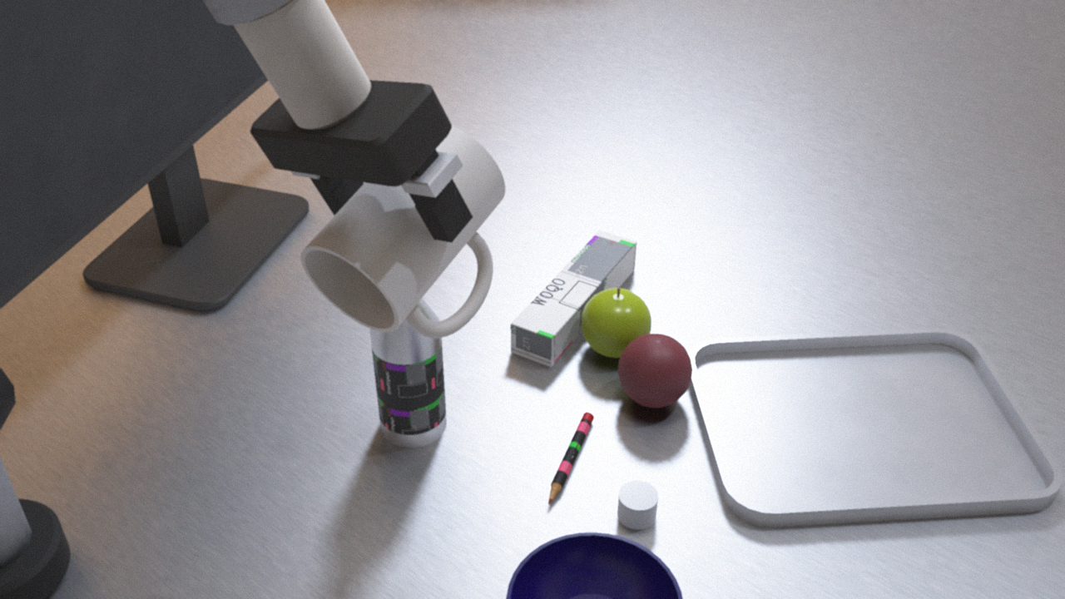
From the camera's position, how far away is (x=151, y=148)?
1.044m

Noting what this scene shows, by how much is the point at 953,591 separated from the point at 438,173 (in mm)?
530

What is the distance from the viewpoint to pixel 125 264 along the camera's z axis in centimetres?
112.1

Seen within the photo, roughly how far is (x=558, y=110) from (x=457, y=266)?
382 millimetres

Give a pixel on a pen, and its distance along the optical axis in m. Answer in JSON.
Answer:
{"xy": [571, 455], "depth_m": 0.901}

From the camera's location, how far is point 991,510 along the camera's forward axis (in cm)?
86.1

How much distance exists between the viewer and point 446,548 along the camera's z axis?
0.833m

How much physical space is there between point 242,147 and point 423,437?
1.944ft

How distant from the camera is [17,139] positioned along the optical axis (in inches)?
34.17

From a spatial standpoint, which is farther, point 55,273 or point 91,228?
point 55,273

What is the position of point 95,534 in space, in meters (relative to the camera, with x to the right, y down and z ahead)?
(-0.347, 0.187, 0.843)

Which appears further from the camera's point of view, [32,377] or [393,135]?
[32,377]

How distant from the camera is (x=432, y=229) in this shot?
0.584 metres

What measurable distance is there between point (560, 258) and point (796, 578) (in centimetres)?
45.9

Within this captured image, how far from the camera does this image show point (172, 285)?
1091 millimetres

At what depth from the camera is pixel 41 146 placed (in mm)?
896

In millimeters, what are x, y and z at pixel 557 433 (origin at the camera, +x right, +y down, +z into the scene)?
(22, 118, 937)

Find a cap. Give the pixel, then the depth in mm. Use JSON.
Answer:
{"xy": [637, 504], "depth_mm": 840}

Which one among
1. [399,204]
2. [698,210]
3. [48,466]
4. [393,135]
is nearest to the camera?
[393,135]
